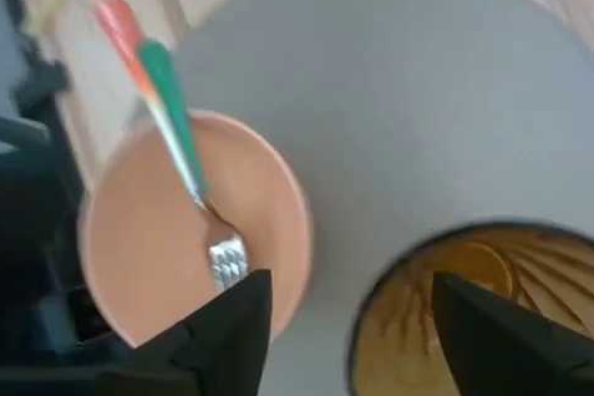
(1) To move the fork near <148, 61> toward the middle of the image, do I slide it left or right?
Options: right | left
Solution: right
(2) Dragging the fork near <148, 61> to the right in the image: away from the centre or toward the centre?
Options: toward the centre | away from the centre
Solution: toward the centre
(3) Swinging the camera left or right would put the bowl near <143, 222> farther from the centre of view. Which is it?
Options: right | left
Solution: right
